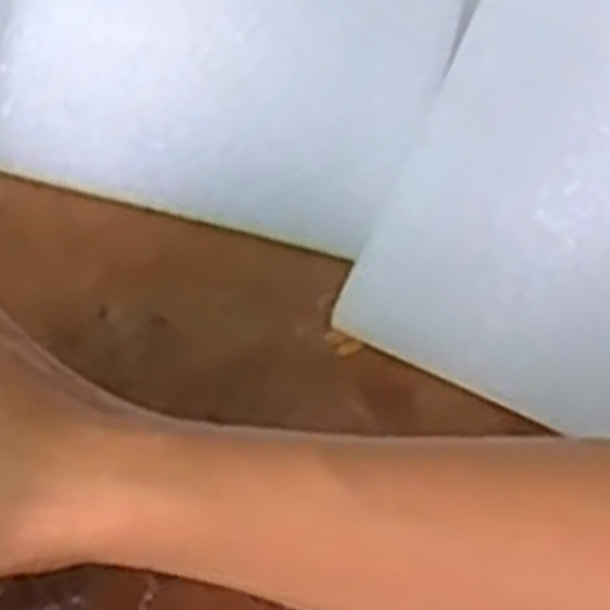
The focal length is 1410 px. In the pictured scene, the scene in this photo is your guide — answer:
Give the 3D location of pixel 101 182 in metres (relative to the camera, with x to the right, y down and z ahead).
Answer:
(-0.081, -0.049, 0.558)

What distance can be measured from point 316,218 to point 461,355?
77 millimetres

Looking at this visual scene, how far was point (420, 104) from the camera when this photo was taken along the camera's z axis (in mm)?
528

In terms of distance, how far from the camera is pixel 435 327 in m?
0.515

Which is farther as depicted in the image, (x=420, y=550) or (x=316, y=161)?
(x=316, y=161)

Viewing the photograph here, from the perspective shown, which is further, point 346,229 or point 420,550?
point 346,229

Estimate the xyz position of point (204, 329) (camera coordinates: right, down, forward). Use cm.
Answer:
(-3.8, 0.9, 53.3)

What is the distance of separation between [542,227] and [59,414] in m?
0.216

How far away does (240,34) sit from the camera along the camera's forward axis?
0.544 metres

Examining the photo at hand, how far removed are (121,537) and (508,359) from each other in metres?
0.200

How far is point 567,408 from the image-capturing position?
0.503 meters

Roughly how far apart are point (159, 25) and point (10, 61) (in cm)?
6.4

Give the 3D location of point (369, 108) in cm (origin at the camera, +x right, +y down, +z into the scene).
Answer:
(2.3, -7.3, 53.3)

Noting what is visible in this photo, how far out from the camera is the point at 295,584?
0.351 m

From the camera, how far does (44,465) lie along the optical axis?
0.356 metres

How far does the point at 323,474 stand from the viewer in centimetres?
34.1

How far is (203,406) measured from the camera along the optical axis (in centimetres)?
51.7

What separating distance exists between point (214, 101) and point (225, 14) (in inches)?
1.31

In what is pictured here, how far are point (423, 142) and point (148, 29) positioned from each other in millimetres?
117

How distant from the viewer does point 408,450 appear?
1.169 ft
